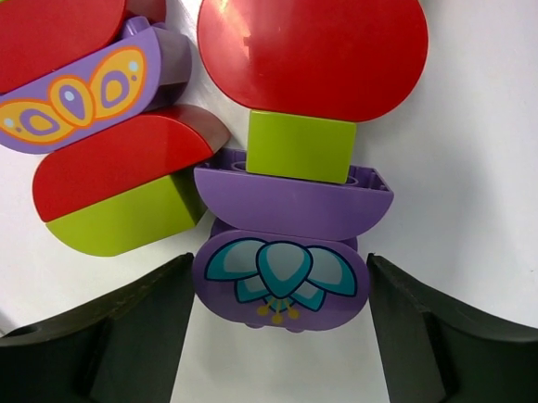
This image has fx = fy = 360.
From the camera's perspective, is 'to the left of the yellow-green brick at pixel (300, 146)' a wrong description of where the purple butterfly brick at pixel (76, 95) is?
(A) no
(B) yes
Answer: (A)
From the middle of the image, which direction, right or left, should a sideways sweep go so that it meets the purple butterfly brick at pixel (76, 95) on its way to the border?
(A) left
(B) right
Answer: (A)
